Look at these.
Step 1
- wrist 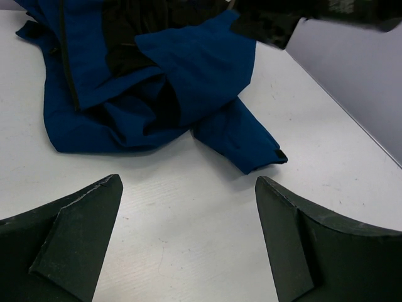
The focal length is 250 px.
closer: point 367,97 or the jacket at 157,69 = jacket at 157,69
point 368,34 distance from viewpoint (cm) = 59.4
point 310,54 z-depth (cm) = 73.1
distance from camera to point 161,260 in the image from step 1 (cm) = 29.8
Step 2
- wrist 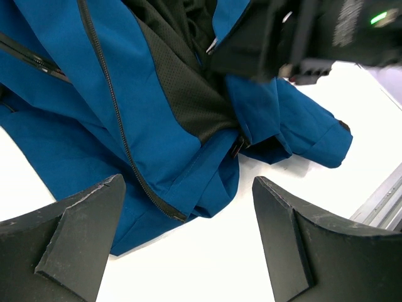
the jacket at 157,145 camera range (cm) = 22.6
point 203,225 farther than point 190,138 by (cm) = 4.7
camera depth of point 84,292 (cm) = 9.9
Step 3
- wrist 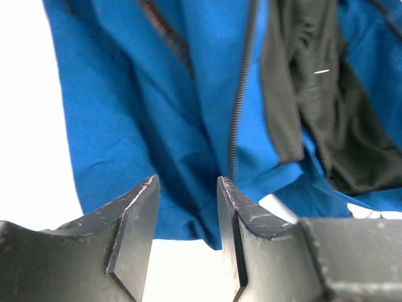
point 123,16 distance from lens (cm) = 20.8
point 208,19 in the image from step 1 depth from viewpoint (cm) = 47.2
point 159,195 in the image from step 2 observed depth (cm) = 22.3
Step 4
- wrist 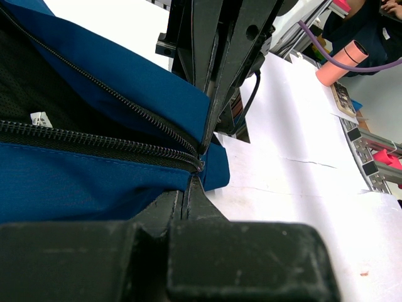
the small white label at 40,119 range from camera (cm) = 23.6
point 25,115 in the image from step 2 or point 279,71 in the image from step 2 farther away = point 25,115 in the image from step 2
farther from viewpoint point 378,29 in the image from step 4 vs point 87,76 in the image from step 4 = point 378,29 in the image from step 4
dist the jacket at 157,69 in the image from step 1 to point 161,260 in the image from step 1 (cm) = 24.9
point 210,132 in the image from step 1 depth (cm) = 41.6
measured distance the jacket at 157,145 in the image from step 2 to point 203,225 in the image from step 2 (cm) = 11.5
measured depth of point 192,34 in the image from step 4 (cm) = 14.5
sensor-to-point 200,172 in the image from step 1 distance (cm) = 38.9
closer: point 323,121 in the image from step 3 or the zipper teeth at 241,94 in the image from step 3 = zipper teeth at 241,94 in the image from step 3
